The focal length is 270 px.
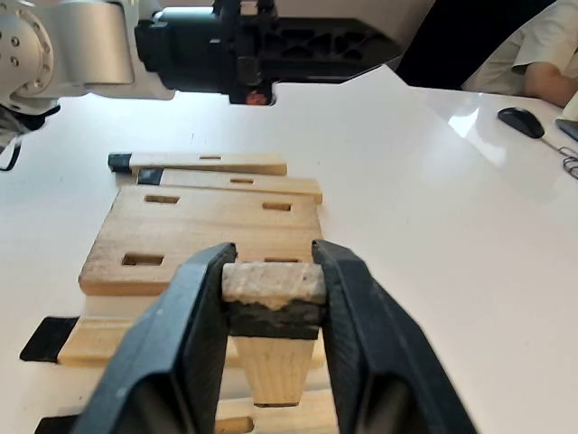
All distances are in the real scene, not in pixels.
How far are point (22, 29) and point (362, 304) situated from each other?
0.803ft

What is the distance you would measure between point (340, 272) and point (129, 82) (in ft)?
0.615

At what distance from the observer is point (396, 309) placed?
0.062m

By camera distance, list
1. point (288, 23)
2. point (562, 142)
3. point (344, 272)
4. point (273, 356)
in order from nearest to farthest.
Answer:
point (344, 272), point (273, 356), point (288, 23), point (562, 142)

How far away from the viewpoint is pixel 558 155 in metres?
0.574

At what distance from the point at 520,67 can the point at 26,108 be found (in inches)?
50.36

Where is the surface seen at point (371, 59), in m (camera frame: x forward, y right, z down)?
(0.154, 0.049, -0.097)

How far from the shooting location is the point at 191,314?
62 millimetres

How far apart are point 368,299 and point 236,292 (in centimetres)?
3.6

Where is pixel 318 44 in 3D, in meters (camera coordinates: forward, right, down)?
(0.151, 0.019, -0.104)

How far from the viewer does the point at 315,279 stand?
7.9 cm

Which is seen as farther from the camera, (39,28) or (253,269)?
(39,28)

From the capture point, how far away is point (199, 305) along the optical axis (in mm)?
64

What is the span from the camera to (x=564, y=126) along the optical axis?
0.658 meters

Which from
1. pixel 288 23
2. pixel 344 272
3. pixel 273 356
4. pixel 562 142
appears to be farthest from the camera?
pixel 562 142

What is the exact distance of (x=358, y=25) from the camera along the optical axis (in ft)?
0.477

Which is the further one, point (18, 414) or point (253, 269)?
point (18, 414)

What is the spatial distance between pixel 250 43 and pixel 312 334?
0.160m

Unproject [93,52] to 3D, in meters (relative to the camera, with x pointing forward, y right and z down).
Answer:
(0.163, -0.114, -0.108)

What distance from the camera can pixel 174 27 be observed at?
16.1 cm

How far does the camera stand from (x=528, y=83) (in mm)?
836

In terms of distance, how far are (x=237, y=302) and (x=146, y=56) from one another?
0.171 metres

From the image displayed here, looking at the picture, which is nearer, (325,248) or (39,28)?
(325,248)
